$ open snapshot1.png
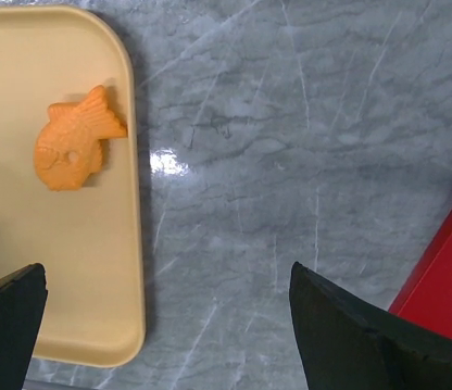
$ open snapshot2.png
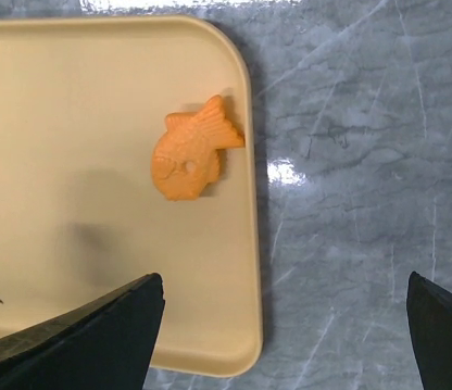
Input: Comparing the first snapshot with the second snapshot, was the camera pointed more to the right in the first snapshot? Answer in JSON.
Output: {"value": "yes"}
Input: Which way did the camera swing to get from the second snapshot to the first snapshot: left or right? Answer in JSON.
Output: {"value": "right"}
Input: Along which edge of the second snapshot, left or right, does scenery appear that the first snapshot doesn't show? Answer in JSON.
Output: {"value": "left"}
